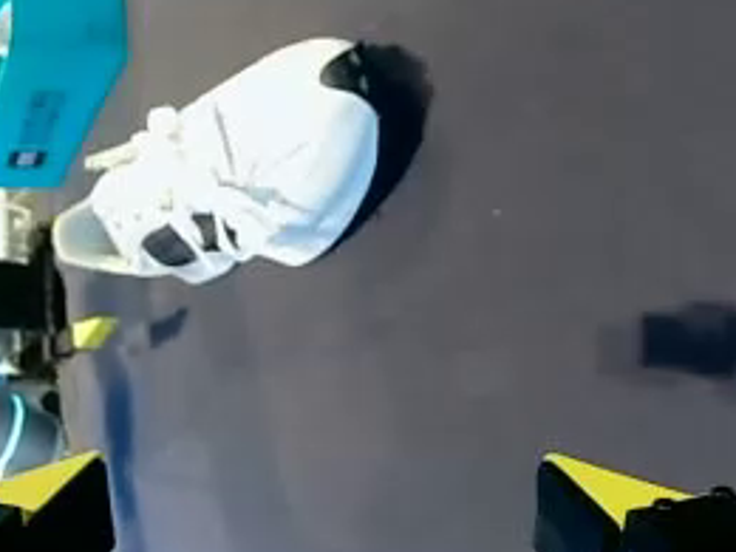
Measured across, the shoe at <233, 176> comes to nine centimetres.
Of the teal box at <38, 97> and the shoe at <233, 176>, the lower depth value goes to the shoe.
